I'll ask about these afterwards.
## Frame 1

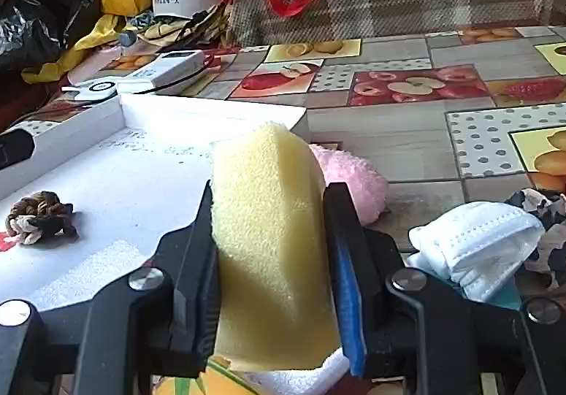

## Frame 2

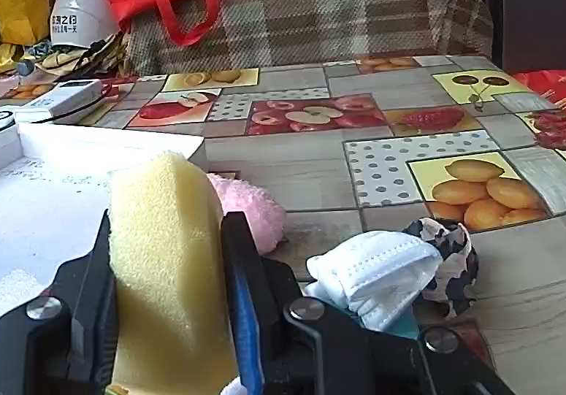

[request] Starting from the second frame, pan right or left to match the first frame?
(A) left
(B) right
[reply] (A) left
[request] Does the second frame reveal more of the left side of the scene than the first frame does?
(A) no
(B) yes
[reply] (A) no
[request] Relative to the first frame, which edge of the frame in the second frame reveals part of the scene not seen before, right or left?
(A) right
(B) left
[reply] (A) right
